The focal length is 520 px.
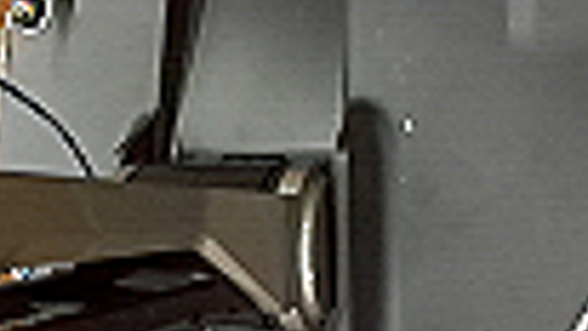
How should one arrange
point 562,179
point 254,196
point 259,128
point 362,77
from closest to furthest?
point 254,196, point 562,179, point 362,77, point 259,128

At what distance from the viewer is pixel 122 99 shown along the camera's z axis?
0.52m

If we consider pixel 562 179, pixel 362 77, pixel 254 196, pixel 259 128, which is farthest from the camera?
pixel 259 128

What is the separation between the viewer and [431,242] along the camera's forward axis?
0.39 m

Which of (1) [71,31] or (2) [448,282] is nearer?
(2) [448,282]

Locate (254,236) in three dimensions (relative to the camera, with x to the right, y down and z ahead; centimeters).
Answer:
(-2.3, 4.2, 30.5)

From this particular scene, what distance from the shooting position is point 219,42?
1.717 feet

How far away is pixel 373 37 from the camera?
0.43 m

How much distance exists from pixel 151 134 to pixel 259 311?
24.8 centimetres

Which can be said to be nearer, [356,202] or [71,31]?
[356,202]

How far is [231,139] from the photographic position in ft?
1.63

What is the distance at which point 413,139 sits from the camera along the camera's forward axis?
40.6 cm

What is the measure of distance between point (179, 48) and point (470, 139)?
30.0 cm

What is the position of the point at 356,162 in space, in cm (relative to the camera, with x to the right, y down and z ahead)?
(5.0, -0.3, 41.4)

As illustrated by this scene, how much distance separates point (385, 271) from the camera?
15.59 inches

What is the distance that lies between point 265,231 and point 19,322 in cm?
14.7

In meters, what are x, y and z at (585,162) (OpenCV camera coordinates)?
(0.208, -0.002, 0.370)

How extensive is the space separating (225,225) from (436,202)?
188 mm

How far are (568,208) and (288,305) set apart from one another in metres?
0.21

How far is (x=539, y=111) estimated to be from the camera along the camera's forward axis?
0.38 meters

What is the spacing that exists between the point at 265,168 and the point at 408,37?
0.546ft

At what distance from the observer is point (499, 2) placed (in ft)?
1.31

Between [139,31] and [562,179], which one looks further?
[139,31]
